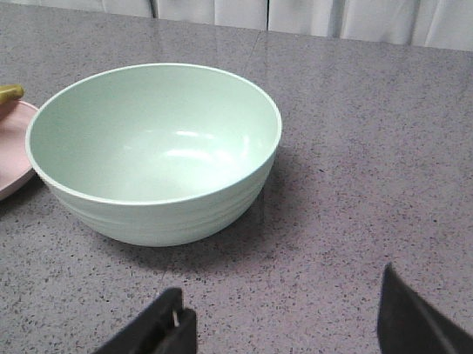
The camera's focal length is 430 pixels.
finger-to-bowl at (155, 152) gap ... 0.357 metres
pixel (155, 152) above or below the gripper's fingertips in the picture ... above
